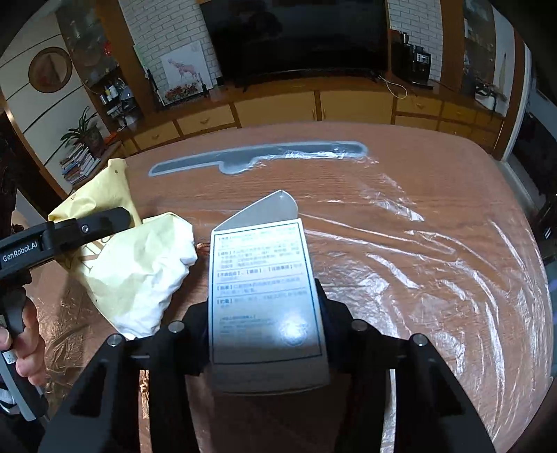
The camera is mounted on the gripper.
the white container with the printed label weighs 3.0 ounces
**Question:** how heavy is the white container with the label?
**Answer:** 3.0 ounces

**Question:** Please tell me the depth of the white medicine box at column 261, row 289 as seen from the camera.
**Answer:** 0.083 metres.

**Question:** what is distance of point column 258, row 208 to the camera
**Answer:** 0.107 metres.

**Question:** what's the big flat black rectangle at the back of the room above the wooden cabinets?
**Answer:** it looks like a tv screen.

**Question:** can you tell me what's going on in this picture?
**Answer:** black grippers are at a table covered in shiny plastic, with a white labelled container in the middle, a crumpled yellow and white bag on the left, and a long blue-grey item further back.

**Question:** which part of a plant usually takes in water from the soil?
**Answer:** the roots

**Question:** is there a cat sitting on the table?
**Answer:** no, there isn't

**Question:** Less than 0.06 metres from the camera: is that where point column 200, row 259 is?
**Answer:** No.

